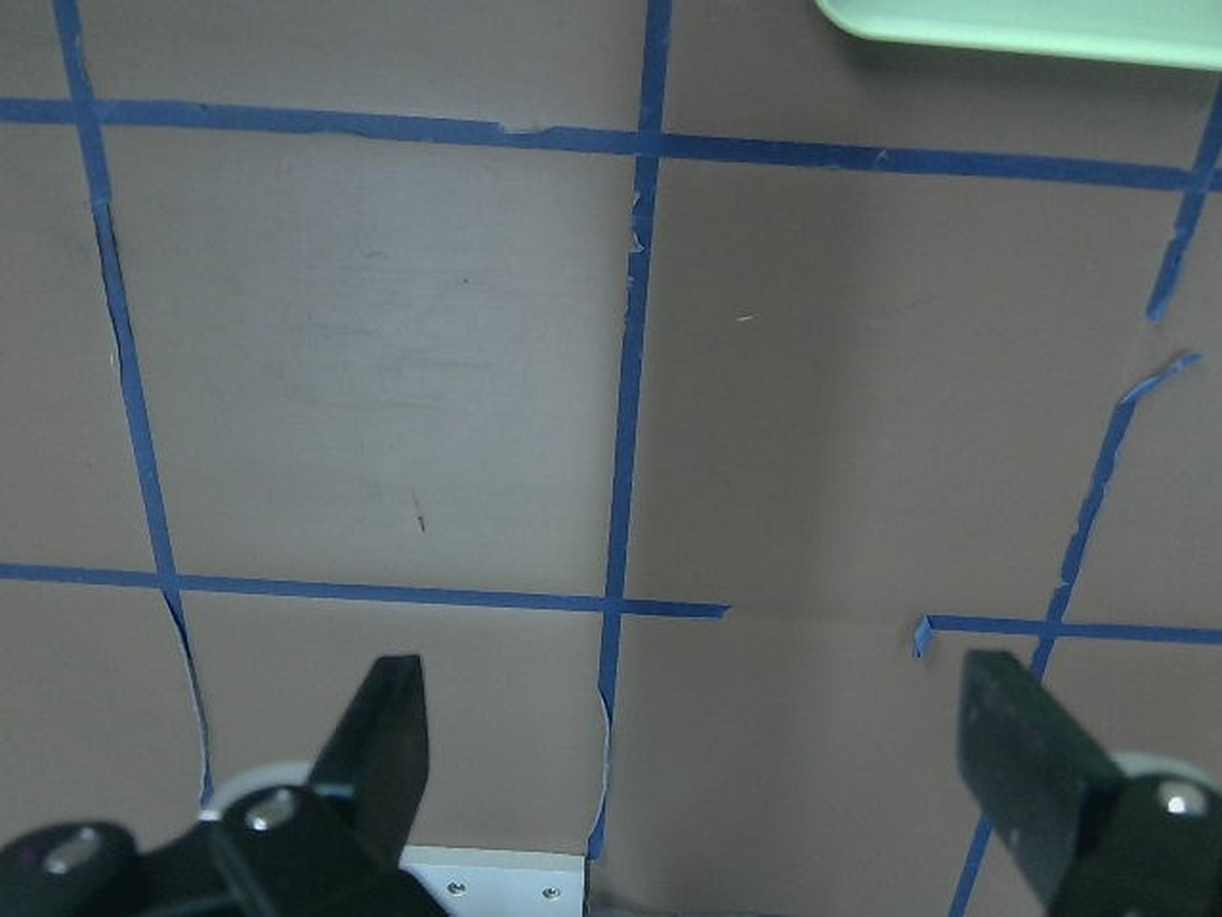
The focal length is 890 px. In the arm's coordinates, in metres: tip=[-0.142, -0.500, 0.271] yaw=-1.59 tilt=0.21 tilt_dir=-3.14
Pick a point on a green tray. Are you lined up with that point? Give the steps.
Green tray: at (1173, 33)
Going straight down, the gripper lands at: (659, 295)
Error right in the picture ~ 0.210 m
Error up in the picture ~ 0.105 m
Picture right, in the arm's axes = (cos(yaw), sin(yaw)) = (cos(-1.59), sin(-1.59)) = (-0.019, -1.000)
Picture up, in the arm's axes = (-sin(yaw), cos(yaw)) = (1.000, -0.019)
Move = error right * picture right + error up * picture up = 0.210 * (-0.019, -1.000) + 0.105 * (1.000, -0.019) = (0.101, -0.212) m
Target = tip + move = (-0.142, -0.500) + (0.101, -0.212) = (-0.041, -0.712) m
Length of the move = sqrt(0.101**2 + (-0.212)**2) = 0.235 m
Lined up (within 0.02 m)? 0.235 >= 0.02, so no
